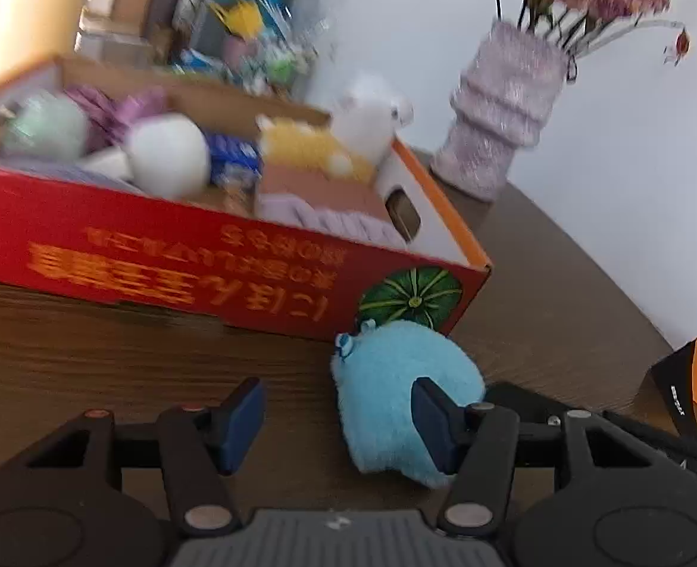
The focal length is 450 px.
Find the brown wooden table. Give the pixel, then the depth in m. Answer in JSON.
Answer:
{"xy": [16, 356], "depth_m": 0.160}

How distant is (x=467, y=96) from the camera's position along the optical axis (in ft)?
1.77

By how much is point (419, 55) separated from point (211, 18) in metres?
1.99

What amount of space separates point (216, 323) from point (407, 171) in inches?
8.16

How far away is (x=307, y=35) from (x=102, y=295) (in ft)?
7.38

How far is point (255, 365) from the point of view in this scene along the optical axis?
0.713ft

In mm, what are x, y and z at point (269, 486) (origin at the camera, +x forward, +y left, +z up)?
(169, 32, -84)

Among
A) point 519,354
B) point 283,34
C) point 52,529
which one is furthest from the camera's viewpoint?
point 283,34

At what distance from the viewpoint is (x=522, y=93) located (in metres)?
0.50

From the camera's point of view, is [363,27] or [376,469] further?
[363,27]

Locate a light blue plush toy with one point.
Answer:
[403,392]

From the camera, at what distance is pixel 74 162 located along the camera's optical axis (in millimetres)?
252

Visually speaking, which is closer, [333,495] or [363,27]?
[333,495]

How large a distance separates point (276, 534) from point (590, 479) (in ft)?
0.17

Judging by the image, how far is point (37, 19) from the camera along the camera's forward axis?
0.27m

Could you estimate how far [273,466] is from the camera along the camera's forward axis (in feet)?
0.58

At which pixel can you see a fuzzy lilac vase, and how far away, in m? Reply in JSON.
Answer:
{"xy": [505, 118], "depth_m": 0.521}

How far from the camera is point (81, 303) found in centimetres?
19.9

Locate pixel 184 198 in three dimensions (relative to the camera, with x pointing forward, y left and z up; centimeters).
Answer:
(28.6, 11.2, 5.8)

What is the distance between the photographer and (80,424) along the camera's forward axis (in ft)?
0.27

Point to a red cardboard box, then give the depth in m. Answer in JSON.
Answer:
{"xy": [118, 249], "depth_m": 0.185}
